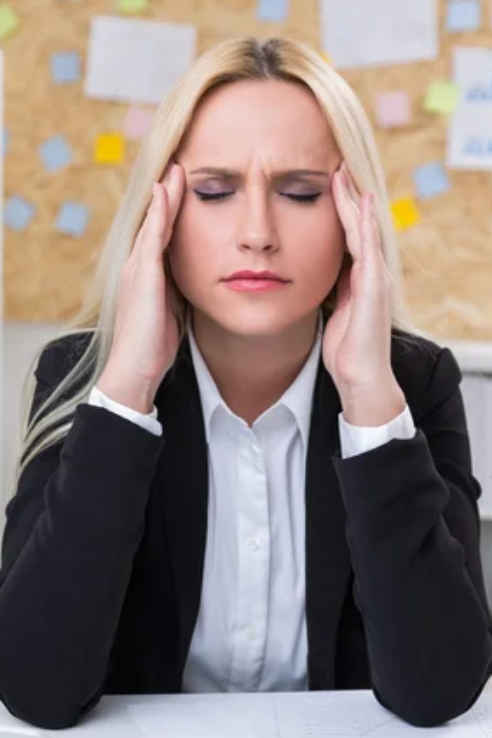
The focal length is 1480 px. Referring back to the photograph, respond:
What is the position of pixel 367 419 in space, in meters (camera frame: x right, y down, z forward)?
(0.12, 0.05, 1.49)

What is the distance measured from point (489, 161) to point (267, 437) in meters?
2.41

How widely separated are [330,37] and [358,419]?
267 centimetres

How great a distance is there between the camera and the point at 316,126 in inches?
63.7

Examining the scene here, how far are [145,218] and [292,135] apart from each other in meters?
0.18

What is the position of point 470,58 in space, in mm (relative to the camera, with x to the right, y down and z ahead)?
(593, -822, 3915)

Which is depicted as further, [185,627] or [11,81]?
[11,81]

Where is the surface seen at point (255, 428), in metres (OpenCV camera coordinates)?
(0.01, 0.07, 1.68)

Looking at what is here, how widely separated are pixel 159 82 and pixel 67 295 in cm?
66

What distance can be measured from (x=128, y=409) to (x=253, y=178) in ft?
0.93

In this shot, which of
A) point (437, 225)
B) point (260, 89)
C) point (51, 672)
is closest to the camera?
point (51, 672)

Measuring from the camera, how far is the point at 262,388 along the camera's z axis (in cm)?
172

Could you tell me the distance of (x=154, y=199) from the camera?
1594 millimetres

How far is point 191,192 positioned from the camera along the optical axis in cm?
160

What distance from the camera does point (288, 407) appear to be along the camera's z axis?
5.51ft

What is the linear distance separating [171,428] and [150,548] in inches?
5.4

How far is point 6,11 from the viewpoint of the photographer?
4.26m

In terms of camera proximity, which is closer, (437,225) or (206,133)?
(206,133)

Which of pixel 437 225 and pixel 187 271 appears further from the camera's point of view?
pixel 437 225

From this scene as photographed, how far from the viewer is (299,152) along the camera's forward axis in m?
1.59

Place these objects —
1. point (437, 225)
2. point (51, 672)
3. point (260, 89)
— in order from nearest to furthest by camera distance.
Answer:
point (51, 672)
point (260, 89)
point (437, 225)

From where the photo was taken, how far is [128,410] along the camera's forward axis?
4.85 feet

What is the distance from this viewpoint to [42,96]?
4231 mm
